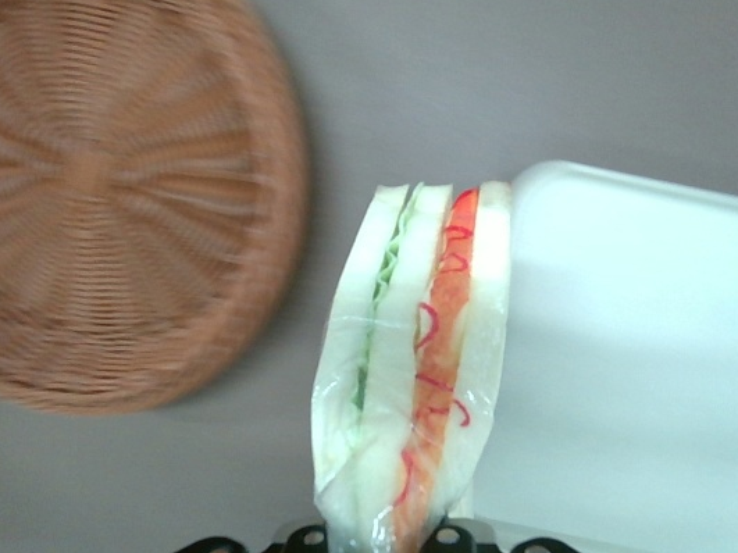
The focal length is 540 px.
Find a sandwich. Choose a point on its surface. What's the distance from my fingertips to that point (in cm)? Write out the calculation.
Where the fingertips would meet: at (397, 493), depth: about 16.3 cm
Sandwich: at (413, 382), depth: about 13.1 cm
Ahead = object depth - fingertip depth = 13.1 - 16.3 = -3.2 cm
Right of the fingertips: about 0.6 cm
Down from the fingertips: about -3.7 cm
Distance = sqrt(ahead^2 + right^2 + down^2) = sqrt((-3.2)^2 + 0.6^2 + (-3.7)^2) = 4.9 cm
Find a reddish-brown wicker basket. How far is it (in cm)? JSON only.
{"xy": [114, 188], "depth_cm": 34.5}
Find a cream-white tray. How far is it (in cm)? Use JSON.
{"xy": [684, 398], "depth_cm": 35.3}
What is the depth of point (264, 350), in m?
0.370
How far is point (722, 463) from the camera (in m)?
0.359
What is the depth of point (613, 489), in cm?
37.1
